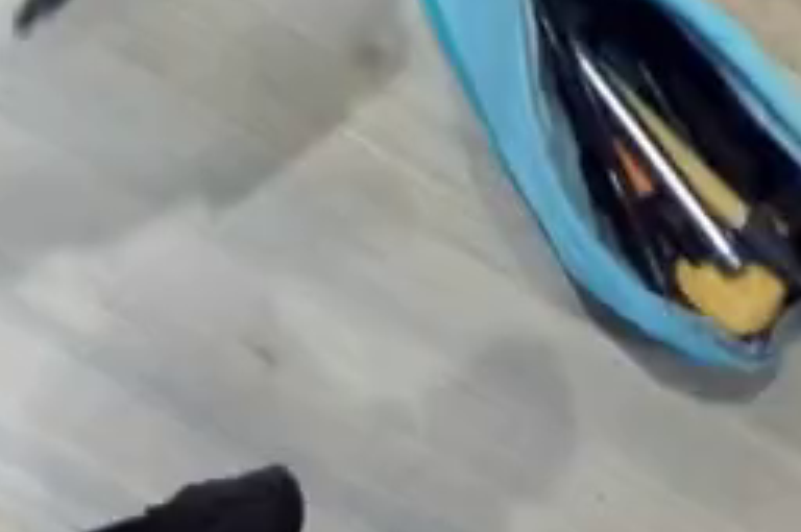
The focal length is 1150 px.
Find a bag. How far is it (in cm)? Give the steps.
Position in the image: (696, 198)
Edge pixels: (520, 187), (745, 34)
Apparent size = √((745 − 520)² + (187 − 34)²) = 272 px
Actual size ≈ 9.6 cm
Depth = focal length × actual size ÷ apparent size = 1150 × 9.6 ÷ 272 = 40.6 cm
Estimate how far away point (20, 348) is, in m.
0.450
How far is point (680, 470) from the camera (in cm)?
44.5
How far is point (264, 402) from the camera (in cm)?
44.8
